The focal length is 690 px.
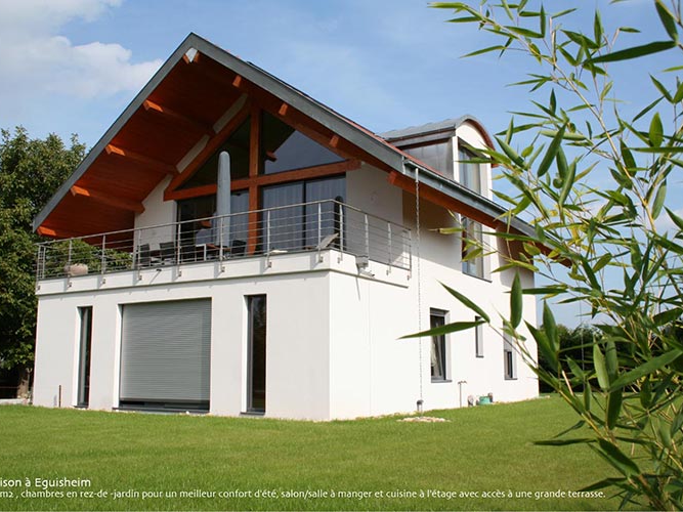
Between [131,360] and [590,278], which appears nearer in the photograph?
[590,278]

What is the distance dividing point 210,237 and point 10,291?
9.37 meters

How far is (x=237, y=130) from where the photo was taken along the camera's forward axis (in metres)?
15.8

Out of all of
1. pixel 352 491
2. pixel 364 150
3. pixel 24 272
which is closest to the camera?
pixel 352 491

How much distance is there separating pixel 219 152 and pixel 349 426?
8.20m

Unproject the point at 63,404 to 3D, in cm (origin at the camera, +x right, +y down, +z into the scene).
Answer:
(-589, 316, 1468)

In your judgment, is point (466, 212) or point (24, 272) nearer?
point (466, 212)

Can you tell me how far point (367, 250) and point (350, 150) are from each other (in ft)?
6.84

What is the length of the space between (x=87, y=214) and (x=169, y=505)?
14.2 m

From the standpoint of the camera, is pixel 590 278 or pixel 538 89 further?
pixel 538 89

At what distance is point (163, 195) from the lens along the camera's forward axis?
17.0 m

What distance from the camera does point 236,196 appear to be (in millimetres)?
15434

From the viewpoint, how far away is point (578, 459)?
22.4ft

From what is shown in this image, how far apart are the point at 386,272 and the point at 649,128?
1111 centimetres

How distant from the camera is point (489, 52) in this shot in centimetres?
237

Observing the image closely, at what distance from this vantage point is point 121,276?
46.8 ft

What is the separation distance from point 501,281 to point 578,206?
16.8 meters

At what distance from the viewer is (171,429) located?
32.0 ft

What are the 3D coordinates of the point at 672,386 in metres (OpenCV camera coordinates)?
(1.03, 0.41, 2.14)

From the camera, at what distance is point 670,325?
8.00 ft

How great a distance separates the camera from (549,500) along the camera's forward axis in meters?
4.87

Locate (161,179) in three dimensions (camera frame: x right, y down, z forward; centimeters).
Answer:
(-446, -189, 1713)

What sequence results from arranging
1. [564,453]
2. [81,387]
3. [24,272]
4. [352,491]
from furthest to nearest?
[24,272] > [81,387] > [564,453] > [352,491]
